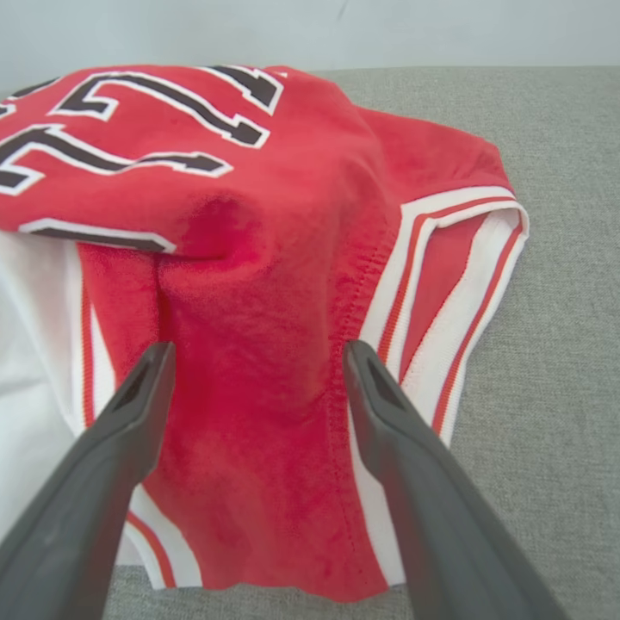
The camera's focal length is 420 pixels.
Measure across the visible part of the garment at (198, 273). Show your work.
True span ≈ 15.9 cm
Opposite edges: (175, 585), (214, 67)
Apparent span = √((214 − 175)² + (585 − 67)²) = 519 px
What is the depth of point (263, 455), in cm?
12.3
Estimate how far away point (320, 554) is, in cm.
12.4
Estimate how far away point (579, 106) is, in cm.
26.5
